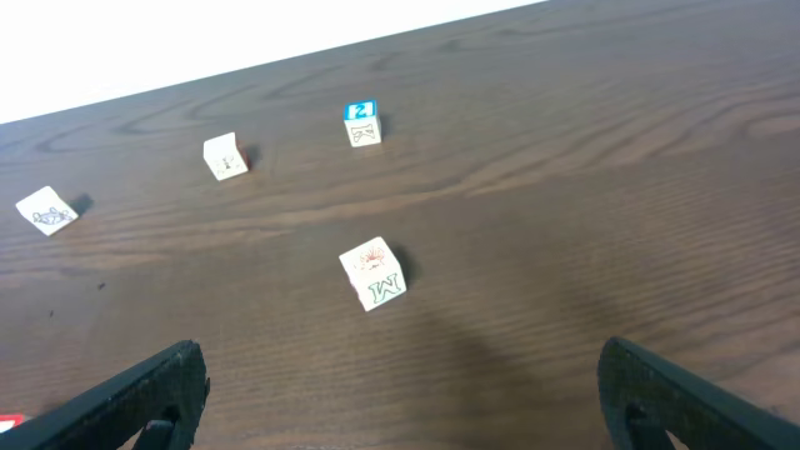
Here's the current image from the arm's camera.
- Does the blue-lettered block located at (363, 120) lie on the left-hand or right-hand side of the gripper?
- Left.
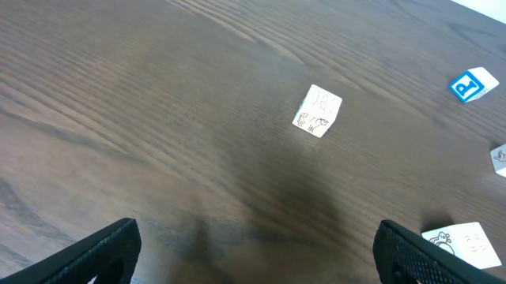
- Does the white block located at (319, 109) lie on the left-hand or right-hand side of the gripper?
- Right.
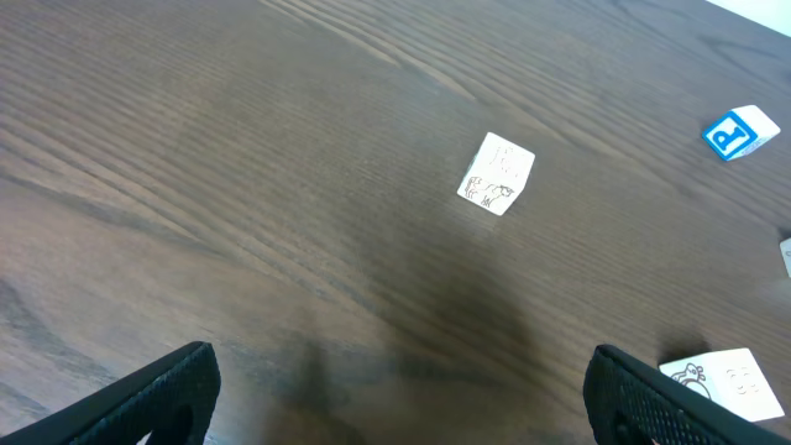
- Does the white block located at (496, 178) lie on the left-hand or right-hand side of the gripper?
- Right.
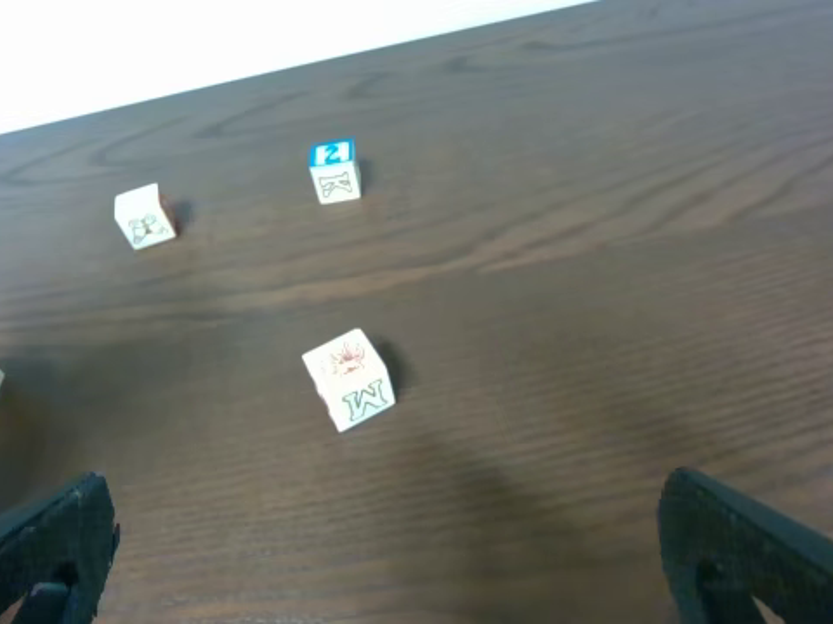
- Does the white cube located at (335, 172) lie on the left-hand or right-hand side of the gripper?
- Left.
